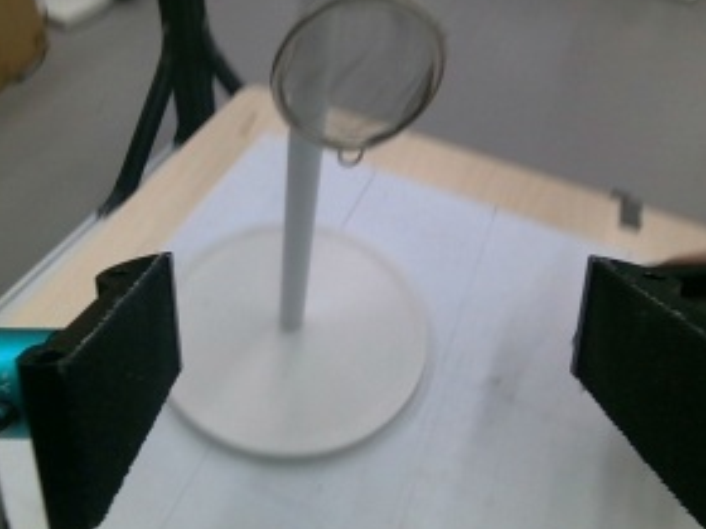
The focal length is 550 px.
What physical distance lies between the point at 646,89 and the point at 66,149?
1.959m

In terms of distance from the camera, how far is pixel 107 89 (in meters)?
1.649

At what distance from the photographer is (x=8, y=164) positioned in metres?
1.391

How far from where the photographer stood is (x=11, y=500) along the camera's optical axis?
32.1 cm

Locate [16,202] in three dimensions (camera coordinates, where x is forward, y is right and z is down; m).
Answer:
(1.307, -0.834, -0.153)

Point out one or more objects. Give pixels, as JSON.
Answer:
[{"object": "strainer", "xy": [359, 66]}]

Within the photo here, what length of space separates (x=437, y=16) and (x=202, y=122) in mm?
1260

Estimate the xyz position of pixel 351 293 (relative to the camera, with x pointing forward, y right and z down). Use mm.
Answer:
(440, -2, 23)

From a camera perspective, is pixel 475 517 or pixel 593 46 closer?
pixel 475 517

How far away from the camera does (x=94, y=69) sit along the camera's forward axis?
1715mm

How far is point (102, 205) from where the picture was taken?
1317mm

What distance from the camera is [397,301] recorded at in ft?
1.445

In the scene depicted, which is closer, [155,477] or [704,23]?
[155,477]

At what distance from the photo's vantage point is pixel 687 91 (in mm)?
2048

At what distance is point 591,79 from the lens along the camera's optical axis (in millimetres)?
2040

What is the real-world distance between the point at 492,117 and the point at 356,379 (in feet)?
5.197

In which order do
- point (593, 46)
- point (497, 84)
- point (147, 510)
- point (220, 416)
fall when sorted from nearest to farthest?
point (147, 510)
point (220, 416)
point (497, 84)
point (593, 46)

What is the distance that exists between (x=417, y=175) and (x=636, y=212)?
0.233 m
